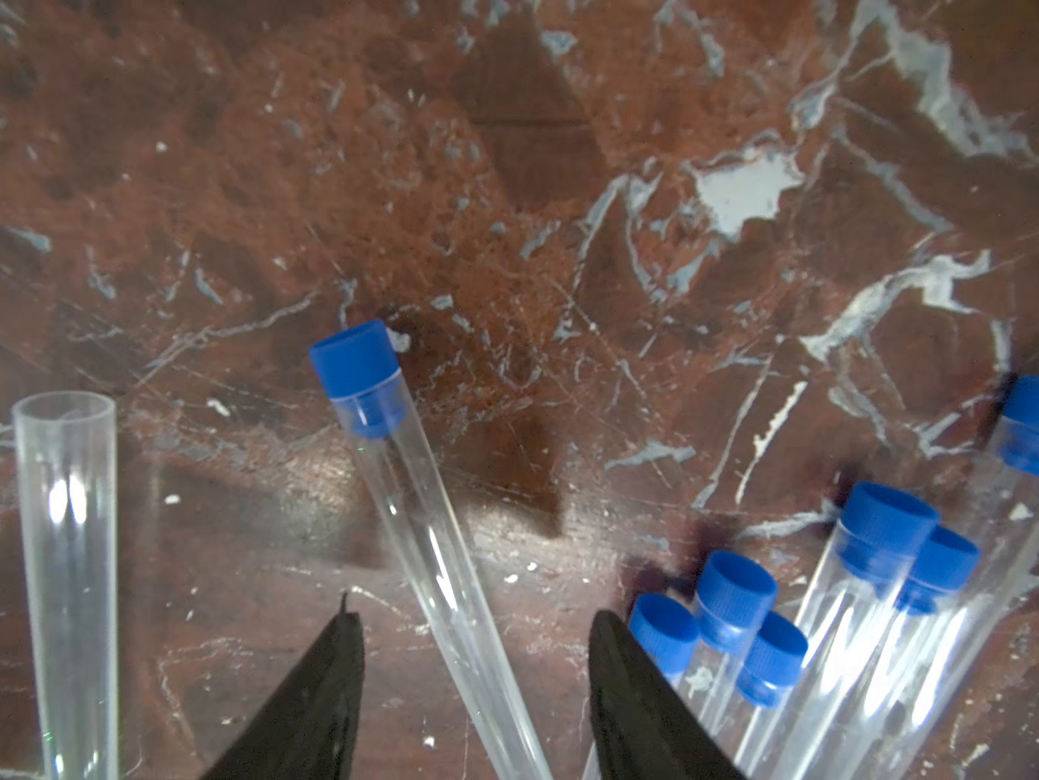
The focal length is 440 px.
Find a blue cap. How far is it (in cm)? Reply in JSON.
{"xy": [663, 624], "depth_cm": 10.9}
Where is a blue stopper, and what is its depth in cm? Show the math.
Position in the image: (780, 645)
Endpoints: (753, 704), (793, 625)
Apparent span = √((793 - 753)² + (704 - 625)²) = 89 px
True span ≈ 2.2 cm
Depth = focal length · true span / apparent span = 440 · 2.2 / 89 = 10.9 cm
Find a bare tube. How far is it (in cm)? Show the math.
Position in the image: (66, 424)
Endpoints: (28, 588), (115, 584)
Apparent span = √((115 - 28)² + (588 - 584)²) = 87 px
True span ≈ 2.0 cm
Depth = focal length · true span / apparent span = 440 · 2.0 / 87 = 10.1 cm
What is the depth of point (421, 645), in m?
0.119
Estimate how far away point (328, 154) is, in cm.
8.4
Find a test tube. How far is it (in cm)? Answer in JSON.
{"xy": [352, 359], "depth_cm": 8.2}
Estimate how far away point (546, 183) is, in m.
0.087
